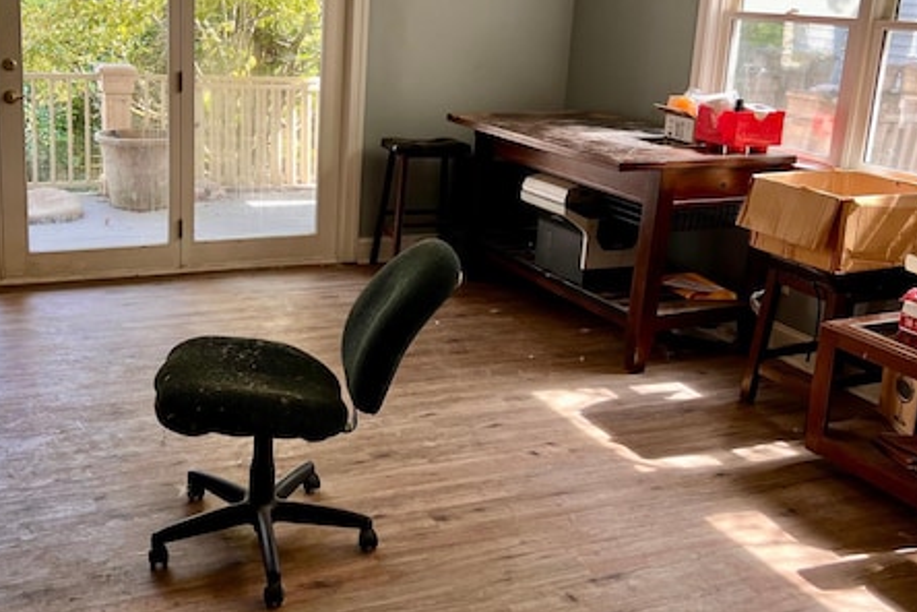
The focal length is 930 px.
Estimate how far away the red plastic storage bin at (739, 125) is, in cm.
372.9
